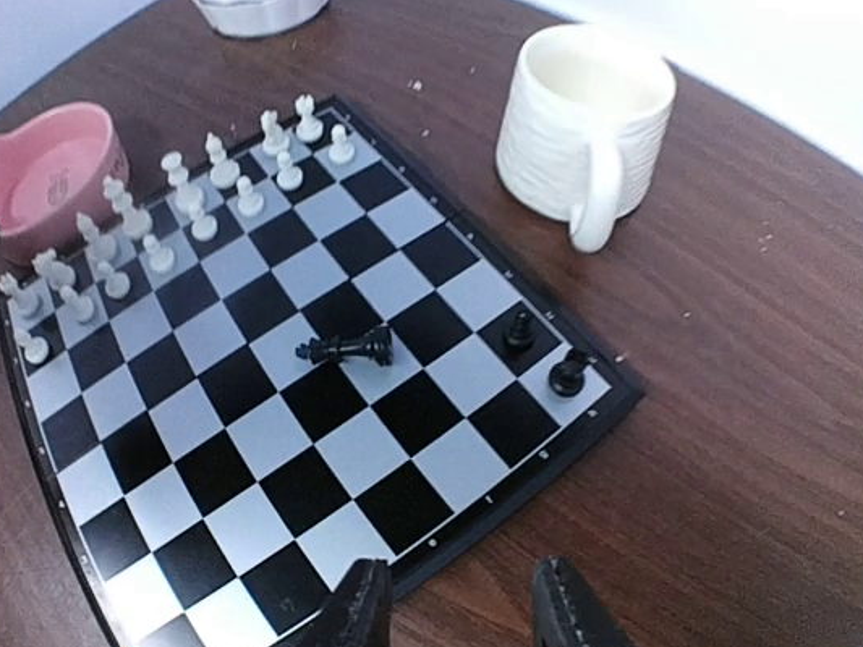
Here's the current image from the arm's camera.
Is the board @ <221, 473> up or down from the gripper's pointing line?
down
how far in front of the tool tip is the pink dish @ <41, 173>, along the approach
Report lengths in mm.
281
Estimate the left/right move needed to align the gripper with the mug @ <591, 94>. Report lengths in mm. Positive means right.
+85
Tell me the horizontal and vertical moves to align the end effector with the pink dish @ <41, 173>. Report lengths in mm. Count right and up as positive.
(-322, +36)
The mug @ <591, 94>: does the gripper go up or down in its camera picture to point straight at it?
up
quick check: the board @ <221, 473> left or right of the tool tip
left
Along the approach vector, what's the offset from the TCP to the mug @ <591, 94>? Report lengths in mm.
285
